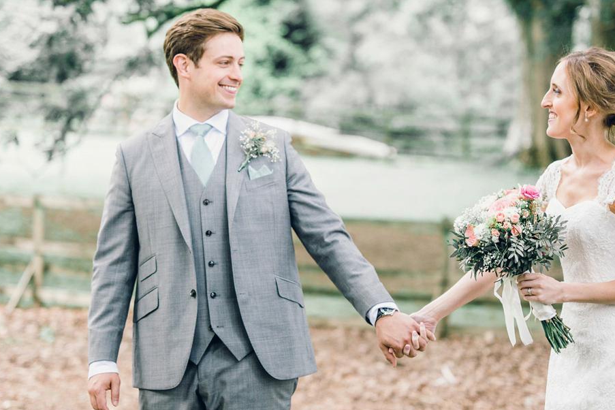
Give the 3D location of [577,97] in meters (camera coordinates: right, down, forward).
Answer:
(1.04, -0.42, 2.63)

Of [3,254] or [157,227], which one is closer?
[157,227]

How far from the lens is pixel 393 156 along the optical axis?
2215 centimetres

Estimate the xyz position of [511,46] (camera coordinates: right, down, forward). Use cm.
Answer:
(773, -602, 2576)

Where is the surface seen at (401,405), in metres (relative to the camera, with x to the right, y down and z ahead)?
(0.74, 1.58, 5.40)

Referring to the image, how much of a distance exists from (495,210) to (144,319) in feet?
4.63

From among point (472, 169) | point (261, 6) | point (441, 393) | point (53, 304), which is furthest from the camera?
point (261, 6)

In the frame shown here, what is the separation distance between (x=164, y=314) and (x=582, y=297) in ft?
5.11

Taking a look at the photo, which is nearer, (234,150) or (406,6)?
(234,150)

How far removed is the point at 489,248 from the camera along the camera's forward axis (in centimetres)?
263

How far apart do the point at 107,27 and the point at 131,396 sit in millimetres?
3665

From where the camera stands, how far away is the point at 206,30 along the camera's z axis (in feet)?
8.49

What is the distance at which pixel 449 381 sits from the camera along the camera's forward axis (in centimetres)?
587

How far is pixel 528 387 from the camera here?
224 inches

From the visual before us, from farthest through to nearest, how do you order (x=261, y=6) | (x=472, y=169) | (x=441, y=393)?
(x=261, y=6)
(x=472, y=169)
(x=441, y=393)

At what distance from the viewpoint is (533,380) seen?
5855mm

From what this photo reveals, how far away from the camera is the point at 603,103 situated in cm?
260

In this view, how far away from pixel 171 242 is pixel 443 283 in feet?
15.9

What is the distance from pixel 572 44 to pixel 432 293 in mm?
4552

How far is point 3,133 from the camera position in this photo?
21.3 feet

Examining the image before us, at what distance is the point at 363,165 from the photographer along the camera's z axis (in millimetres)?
20761

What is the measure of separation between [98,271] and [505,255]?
5.10ft

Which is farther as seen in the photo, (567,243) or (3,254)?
(3,254)
